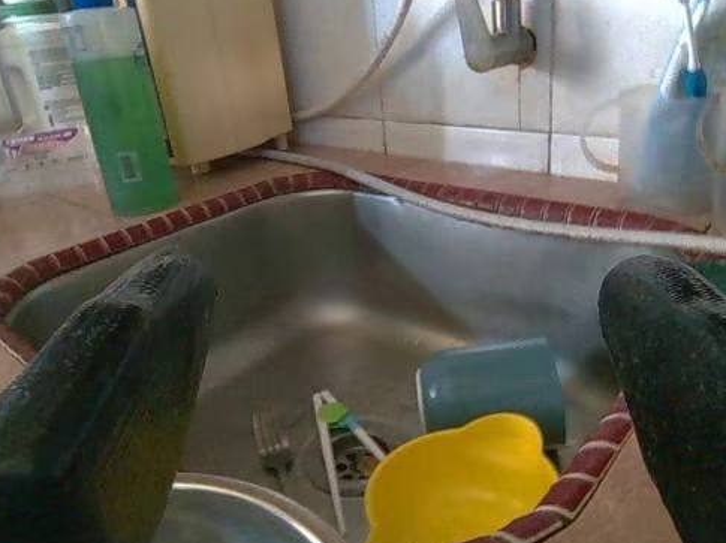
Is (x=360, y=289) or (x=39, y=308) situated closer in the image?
(x=39, y=308)

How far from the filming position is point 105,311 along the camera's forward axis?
0.07 m

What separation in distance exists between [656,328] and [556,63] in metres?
0.46

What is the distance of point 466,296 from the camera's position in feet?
1.74

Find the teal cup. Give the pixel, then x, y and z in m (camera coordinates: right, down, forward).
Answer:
(491, 382), at (0.088, 0.076, 0.412)

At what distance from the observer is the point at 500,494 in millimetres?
368

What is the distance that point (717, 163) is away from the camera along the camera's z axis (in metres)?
0.34

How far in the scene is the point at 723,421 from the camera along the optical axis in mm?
68

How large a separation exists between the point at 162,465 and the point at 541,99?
0.50 metres

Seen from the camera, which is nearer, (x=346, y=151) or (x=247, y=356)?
(x=247, y=356)

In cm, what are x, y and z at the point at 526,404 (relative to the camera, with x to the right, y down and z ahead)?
(10.8, 8.8, 40.0)

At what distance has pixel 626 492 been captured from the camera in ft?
0.66

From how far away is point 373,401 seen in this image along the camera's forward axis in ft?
1.74

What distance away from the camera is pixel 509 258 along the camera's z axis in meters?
0.48

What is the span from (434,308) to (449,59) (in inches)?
9.29

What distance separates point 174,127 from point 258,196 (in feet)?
0.35

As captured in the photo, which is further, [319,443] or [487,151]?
[487,151]

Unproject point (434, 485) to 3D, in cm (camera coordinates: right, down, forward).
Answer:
(4.4, 13.1, 37.3)
